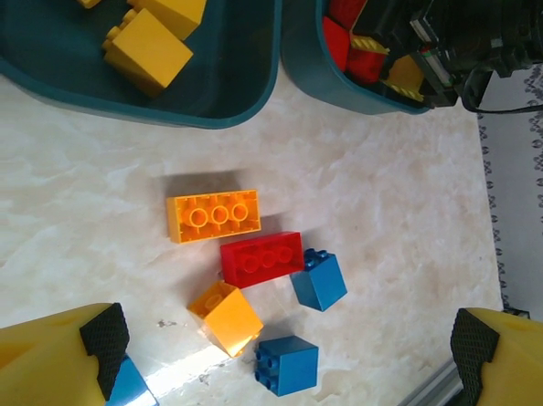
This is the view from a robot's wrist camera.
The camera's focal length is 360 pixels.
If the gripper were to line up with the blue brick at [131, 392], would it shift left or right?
Left

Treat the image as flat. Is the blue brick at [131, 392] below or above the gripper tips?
Below

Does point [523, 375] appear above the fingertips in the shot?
No

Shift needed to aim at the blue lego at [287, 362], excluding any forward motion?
Left 0.1 centimeters, down 16.5 centimeters

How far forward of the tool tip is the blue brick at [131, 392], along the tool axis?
6.6 centimeters

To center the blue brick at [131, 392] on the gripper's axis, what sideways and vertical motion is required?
Left 9.2 centimeters, down 12.5 centimeters

